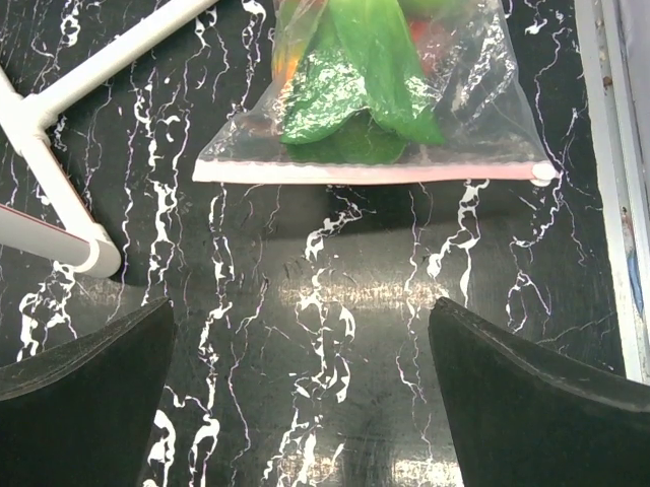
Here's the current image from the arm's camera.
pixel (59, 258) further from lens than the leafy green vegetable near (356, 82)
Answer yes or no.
yes
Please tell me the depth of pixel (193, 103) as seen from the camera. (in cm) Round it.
45 centimeters
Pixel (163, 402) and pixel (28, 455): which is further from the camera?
pixel (163, 402)
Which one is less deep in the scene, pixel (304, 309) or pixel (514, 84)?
pixel (514, 84)
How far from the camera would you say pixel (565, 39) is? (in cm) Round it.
42 centimeters
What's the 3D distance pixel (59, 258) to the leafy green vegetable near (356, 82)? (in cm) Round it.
27 centimeters
